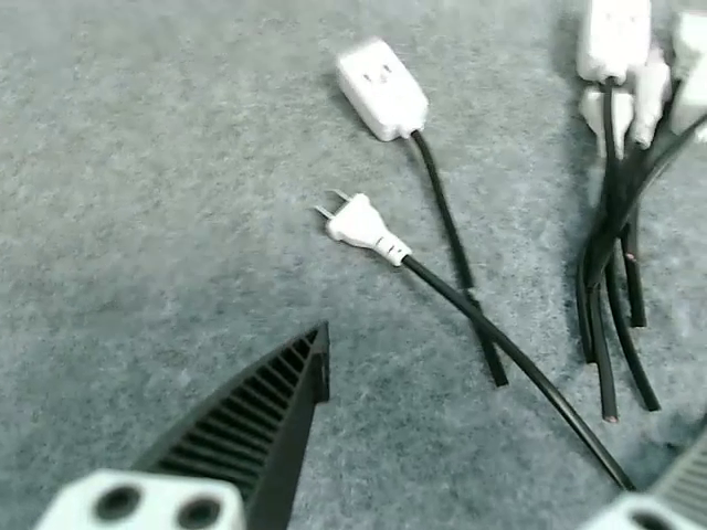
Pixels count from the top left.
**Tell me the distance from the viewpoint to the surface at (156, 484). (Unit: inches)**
2.9 in

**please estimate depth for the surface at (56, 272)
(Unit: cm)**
25.3 cm

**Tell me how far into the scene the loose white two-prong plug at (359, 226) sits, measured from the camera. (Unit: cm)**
23.1 cm

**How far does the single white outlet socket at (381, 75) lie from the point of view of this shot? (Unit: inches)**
10.1 in

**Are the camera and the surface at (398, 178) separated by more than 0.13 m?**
yes

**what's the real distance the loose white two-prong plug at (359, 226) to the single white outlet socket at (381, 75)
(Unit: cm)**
8.4 cm

